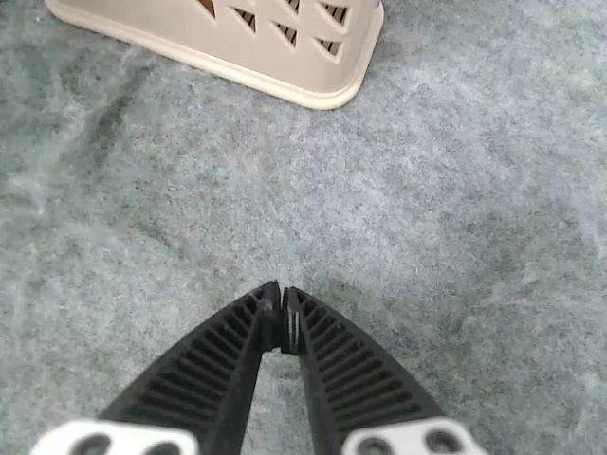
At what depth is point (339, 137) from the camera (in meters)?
0.181

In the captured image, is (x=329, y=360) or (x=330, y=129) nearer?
(x=329, y=360)

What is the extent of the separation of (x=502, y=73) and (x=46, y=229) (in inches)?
7.94

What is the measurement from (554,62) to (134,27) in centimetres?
18.9

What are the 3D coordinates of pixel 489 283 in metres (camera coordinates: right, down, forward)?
(0.068, 0.022, 0.166)

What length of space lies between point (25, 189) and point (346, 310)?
5.06 inches

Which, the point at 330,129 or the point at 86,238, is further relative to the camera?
the point at 330,129

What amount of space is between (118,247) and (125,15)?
95mm

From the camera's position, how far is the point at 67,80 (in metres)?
0.176

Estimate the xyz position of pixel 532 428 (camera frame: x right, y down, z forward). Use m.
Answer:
(0.077, 0.071, 0.151)

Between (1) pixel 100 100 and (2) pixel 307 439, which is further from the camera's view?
(1) pixel 100 100

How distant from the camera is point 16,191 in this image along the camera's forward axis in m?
0.160

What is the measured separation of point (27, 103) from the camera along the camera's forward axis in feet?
0.563

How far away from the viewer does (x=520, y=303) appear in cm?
16.4

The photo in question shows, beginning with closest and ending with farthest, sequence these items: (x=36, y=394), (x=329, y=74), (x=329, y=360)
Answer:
(x=329, y=360)
(x=36, y=394)
(x=329, y=74)

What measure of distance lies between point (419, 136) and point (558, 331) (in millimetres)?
94

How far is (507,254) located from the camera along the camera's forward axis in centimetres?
17.1

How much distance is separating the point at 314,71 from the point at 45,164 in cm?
10.9

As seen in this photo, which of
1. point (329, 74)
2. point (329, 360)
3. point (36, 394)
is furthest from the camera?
point (329, 74)

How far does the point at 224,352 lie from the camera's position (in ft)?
0.339

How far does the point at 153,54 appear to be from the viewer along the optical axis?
0.600ft

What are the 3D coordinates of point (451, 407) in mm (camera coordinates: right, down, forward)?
(49, 63, 150)

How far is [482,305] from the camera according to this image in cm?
16.3
